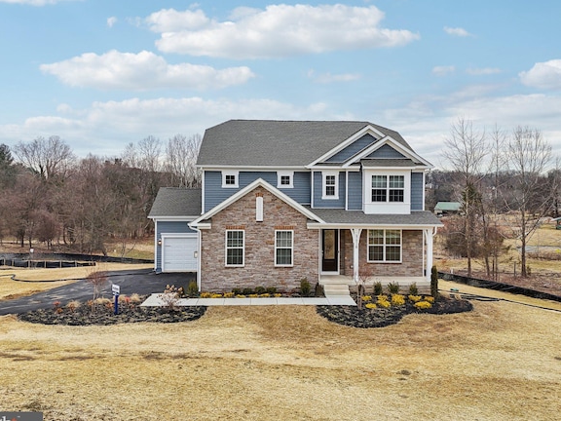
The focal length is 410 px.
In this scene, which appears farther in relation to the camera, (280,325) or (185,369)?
(280,325)

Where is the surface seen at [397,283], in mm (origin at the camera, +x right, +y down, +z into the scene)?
(5405, 3337, 19077)

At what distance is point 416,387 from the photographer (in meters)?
9.37

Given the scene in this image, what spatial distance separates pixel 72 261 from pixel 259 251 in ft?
79.4

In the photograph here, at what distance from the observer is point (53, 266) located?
3354 centimetres

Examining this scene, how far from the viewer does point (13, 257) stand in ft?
125

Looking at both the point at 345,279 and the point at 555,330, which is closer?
the point at 555,330

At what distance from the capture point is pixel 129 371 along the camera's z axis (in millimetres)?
9627

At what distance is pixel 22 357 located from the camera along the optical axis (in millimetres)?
10495

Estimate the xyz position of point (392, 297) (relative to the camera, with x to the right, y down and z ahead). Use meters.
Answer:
(4.80, 3.75, 17.83)

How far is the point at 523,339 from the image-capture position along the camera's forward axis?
13203mm

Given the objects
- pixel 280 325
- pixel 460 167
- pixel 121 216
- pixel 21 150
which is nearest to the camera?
pixel 280 325

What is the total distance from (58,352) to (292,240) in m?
10.3

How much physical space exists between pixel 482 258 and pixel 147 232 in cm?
4013

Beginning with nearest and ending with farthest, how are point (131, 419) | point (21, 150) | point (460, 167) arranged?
point (131, 419) < point (460, 167) < point (21, 150)

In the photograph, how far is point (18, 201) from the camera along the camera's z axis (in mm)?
44451

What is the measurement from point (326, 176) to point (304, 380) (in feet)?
43.8

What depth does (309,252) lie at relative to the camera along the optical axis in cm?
1867

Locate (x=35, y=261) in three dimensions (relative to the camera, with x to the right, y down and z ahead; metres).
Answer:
(-19.72, 4.11, 33.18)

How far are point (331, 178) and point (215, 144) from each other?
7041mm

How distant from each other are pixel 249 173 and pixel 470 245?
1841 cm

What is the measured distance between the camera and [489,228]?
98.3 ft

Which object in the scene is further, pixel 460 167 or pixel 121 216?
pixel 121 216
